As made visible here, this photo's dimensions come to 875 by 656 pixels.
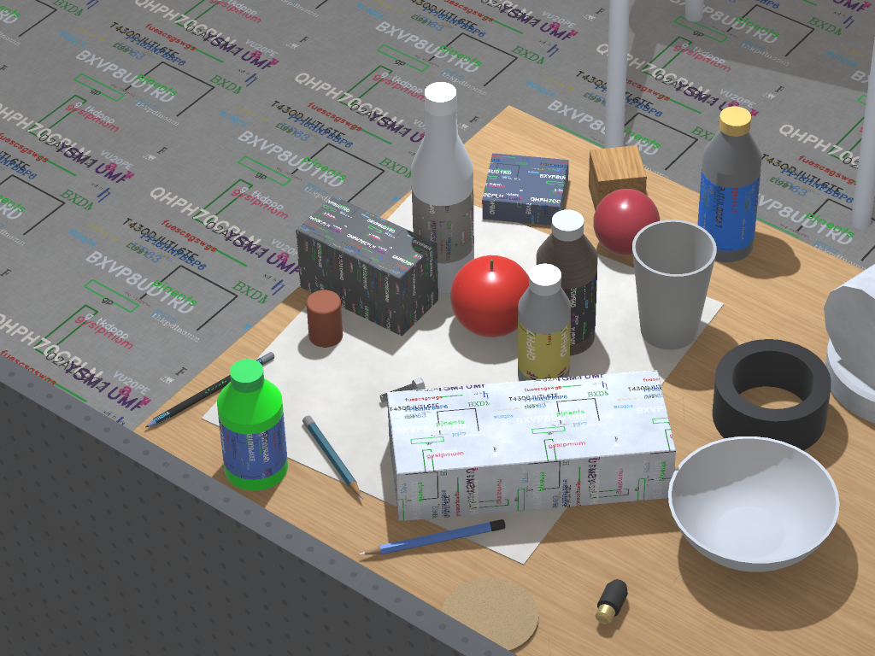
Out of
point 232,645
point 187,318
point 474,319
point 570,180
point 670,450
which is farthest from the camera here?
point 187,318

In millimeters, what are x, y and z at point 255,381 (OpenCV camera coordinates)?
(-162, 47, 2250)

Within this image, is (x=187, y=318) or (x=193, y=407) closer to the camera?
(x=193, y=407)

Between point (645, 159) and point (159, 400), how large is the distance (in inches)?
33.25

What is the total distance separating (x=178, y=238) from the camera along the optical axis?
367.1 cm

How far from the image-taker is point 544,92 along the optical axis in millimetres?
3896

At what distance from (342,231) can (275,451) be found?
267mm

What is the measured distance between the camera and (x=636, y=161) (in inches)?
101.34

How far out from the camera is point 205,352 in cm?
350.2

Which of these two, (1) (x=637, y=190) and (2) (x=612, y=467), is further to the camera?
(1) (x=637, y=190)

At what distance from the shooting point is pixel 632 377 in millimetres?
2332

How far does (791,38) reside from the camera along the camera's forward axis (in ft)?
13.07

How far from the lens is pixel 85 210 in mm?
3718

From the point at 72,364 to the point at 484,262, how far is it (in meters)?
1.20

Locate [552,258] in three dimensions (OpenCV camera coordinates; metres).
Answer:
(0.108, -0.065, 2.372)

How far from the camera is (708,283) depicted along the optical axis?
2.40 meters

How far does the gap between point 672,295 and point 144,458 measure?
2.495ft

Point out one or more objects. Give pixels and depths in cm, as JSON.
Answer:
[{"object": "bottle", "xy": [252, 428], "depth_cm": 226.8}, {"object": "bowl", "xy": [753, 503], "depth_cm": 229.9}]
